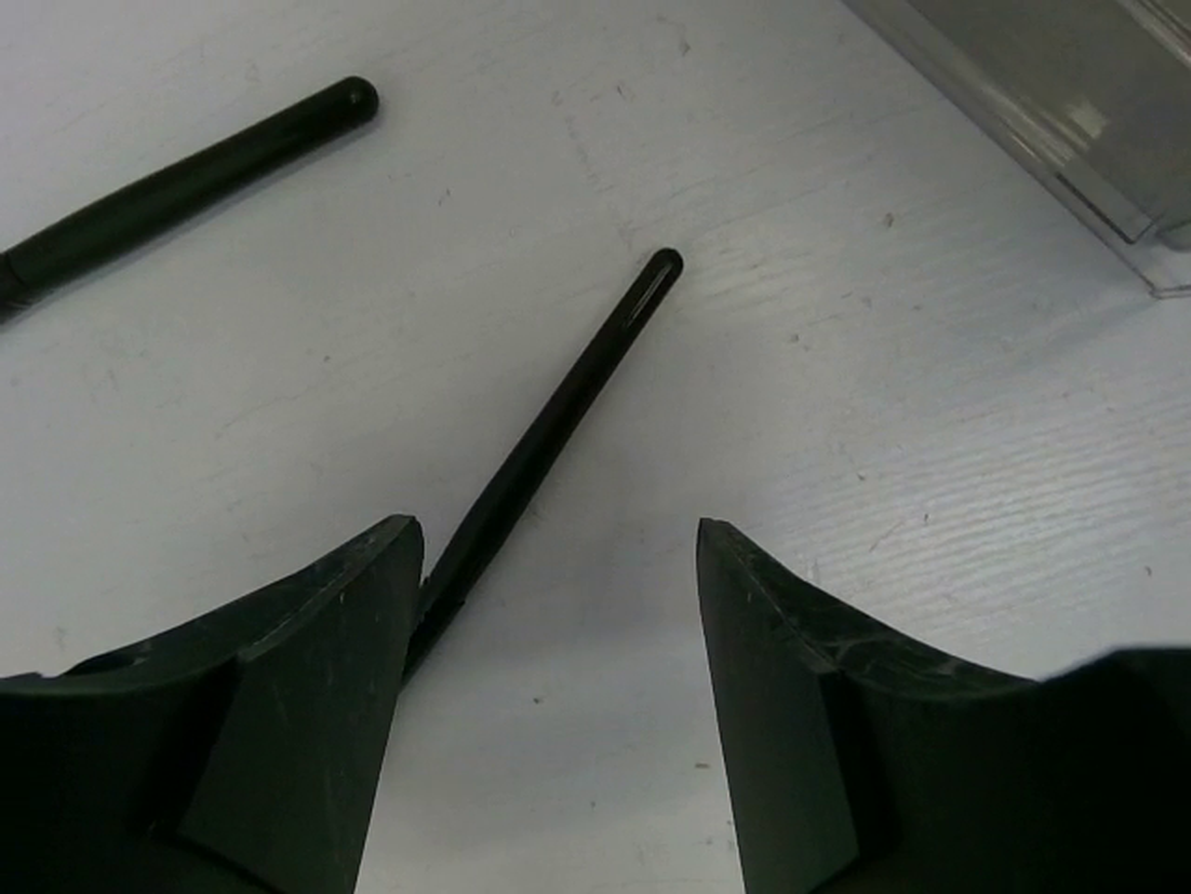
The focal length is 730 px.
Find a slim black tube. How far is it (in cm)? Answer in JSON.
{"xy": [121, 222], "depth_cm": 19.3}
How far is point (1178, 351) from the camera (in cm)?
16.5
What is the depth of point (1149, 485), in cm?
16.9
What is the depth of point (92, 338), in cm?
20.5
